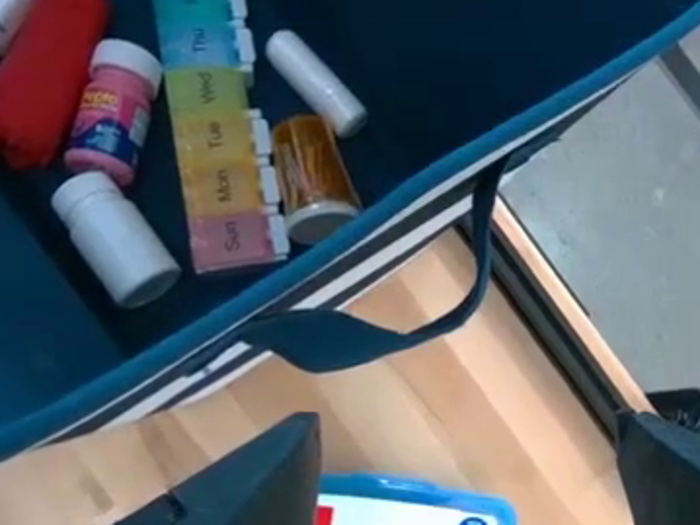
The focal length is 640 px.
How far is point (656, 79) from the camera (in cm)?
154.3
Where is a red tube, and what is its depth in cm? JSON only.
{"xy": [38, 79], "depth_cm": 35.4}
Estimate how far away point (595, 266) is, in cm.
140.2
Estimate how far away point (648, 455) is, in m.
0.101
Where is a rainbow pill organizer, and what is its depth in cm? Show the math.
Pixel: (213, 157)
Edges: (172, 133), (260, 119)
Size in pixels = sqrt((260 - 172)**2 + (133 - 119)**2) = 89 px
Actual size ~ 5.3 cm
Depth = focal length * actual size / size in pixels = 640 * 5.3 / 89 = 38.1 cm
